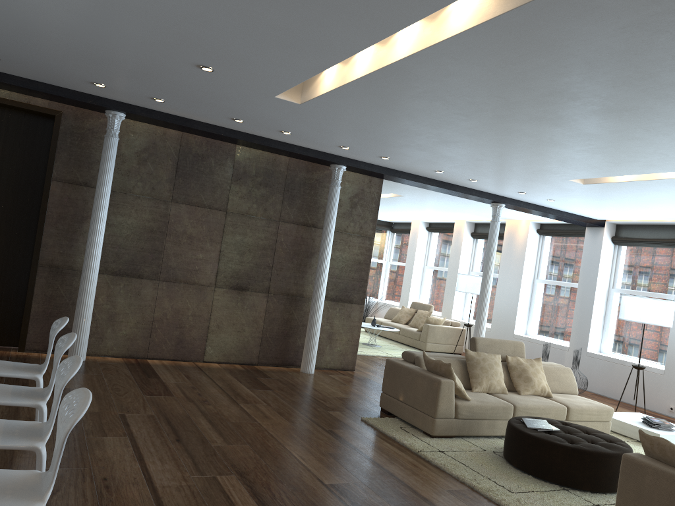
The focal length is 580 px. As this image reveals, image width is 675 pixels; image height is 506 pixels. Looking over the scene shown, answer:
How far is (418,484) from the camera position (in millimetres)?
4358

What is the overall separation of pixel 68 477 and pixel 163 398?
81.3 inches

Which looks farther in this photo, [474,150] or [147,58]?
[474,150]

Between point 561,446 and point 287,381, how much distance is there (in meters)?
3.50

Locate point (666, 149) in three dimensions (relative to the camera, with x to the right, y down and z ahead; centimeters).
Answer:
(296, -93, 527)

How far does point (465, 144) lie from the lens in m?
6.21

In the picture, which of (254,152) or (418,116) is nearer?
(418,116)

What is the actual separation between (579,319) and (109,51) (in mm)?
8954

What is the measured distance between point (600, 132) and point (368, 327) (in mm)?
7153

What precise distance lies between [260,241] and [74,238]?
2302 mm

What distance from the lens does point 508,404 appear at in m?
6.04

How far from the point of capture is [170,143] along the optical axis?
7325mm

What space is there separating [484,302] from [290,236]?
3418 millimetres

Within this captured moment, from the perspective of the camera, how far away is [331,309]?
8.47m

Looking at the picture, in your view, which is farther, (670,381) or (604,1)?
(670,381)

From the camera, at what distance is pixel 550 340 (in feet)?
37.7

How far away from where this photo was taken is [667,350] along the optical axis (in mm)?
9043

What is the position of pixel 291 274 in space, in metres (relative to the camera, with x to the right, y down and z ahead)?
(-0.64, 0.30, 8.16)

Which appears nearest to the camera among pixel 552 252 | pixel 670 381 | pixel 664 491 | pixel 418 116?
pixel 664 491

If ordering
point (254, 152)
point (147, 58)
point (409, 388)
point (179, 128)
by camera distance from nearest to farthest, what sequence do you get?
point (147, 58) → point (409, 388) → point (179, 128) → point (254, 152)

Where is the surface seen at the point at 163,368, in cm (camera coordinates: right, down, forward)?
(-207, 138, 696)

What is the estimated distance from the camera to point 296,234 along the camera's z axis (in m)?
8.16

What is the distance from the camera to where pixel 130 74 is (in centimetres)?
546
